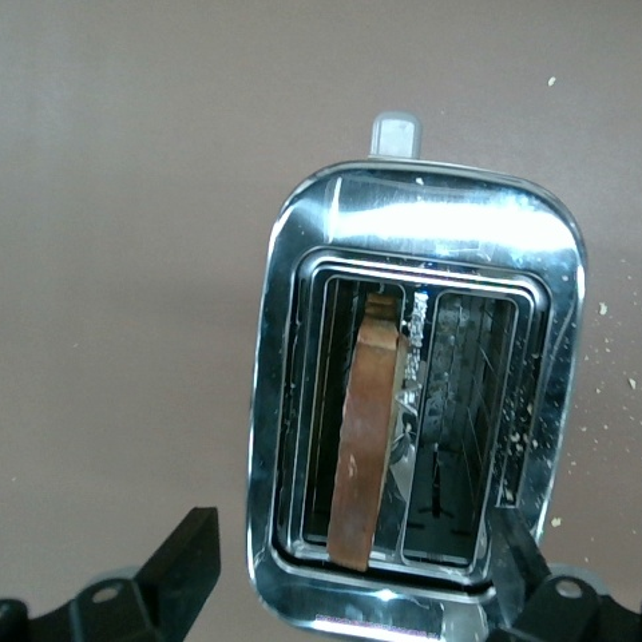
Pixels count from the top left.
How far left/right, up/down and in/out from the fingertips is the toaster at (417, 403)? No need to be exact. 24 millimetres right, 18 millimetres up and 85 millimetres forward
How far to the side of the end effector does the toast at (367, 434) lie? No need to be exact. 2 millimetres right
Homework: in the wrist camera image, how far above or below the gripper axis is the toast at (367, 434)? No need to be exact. 17 millimetres up
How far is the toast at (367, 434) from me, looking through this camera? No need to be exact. about 202 millimetres
